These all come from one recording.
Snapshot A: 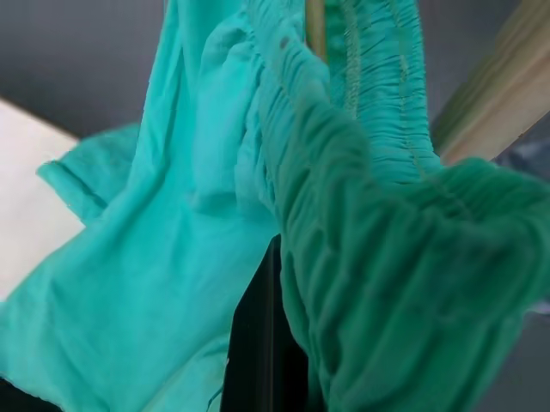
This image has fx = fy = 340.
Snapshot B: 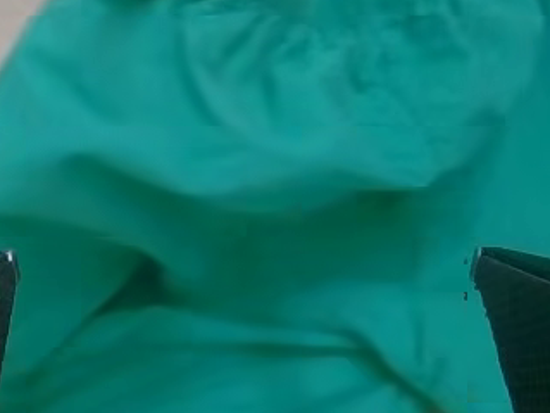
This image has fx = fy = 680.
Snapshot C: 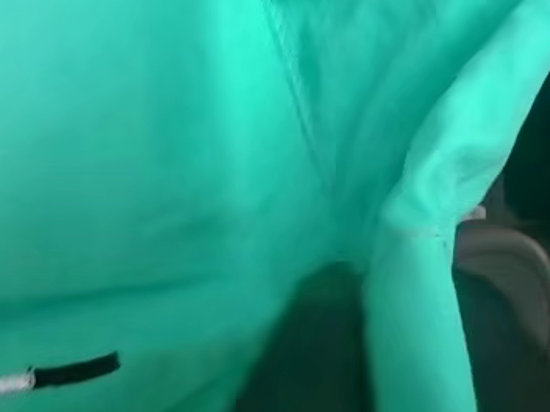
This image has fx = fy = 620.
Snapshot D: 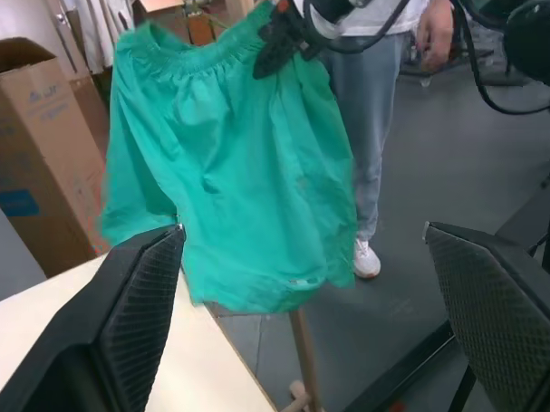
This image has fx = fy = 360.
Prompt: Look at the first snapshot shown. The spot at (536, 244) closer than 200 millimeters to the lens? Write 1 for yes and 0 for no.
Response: 1

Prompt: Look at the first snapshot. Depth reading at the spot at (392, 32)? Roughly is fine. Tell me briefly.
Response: Roughly 112 millimeters.

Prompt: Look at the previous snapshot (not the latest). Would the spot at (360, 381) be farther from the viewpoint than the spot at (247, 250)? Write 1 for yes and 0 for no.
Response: 0

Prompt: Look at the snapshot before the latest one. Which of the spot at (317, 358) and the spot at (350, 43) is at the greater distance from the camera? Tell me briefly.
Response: The spot at (350, 43), I'd say.

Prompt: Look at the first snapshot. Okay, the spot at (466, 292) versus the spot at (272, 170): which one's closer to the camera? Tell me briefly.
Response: The spot at (466, 292) sits closer.

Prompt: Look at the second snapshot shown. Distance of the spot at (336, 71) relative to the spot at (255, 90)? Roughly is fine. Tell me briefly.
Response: Around 24 millimeters, point to point.

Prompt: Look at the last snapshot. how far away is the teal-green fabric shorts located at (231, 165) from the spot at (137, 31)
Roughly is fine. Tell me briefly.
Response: I'd say 177 millimeters.

